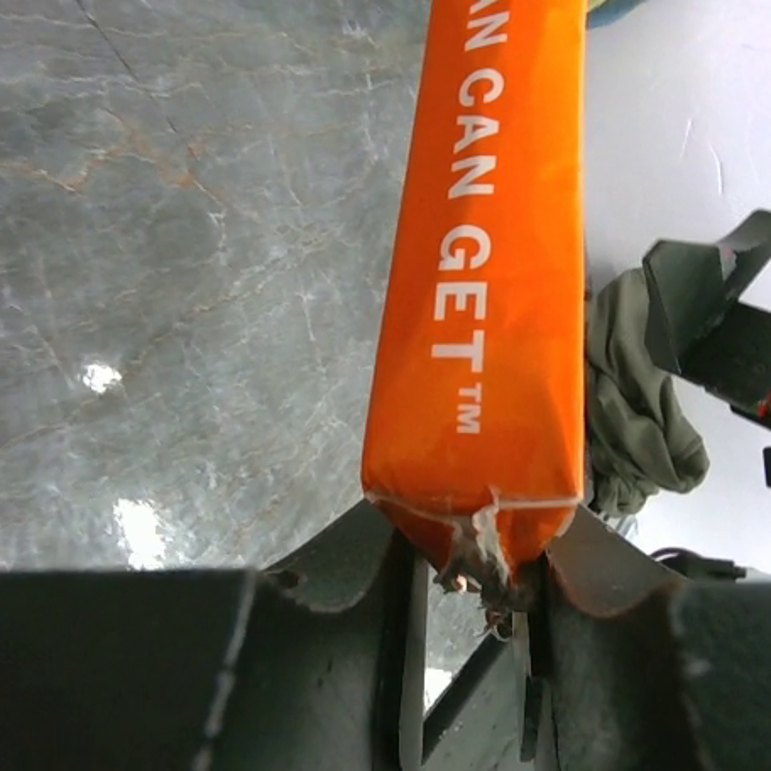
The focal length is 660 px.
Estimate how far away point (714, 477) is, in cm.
85.5
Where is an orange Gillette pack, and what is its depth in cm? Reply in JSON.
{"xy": [472, 467], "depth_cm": 6.7}
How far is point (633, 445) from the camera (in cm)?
70.0
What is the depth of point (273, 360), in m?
0.300
